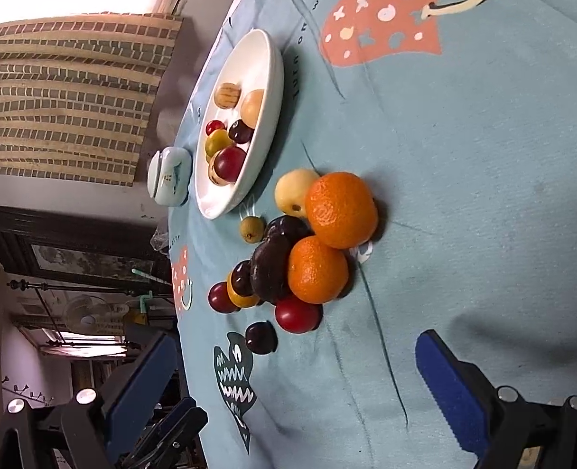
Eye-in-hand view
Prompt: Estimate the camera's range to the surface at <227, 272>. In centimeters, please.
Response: 36.5 cm.

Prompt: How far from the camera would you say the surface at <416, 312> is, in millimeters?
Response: Maybe 142 mm.

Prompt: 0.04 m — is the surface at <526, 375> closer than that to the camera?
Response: no

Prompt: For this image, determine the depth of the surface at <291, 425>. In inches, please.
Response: The camera is 8.8 in from the surface at <291, 425>.

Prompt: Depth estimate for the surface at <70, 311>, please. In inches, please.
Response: It's about 66.4 in away.

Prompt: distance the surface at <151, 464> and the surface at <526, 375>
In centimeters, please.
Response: They're about 23.6 cm apart.

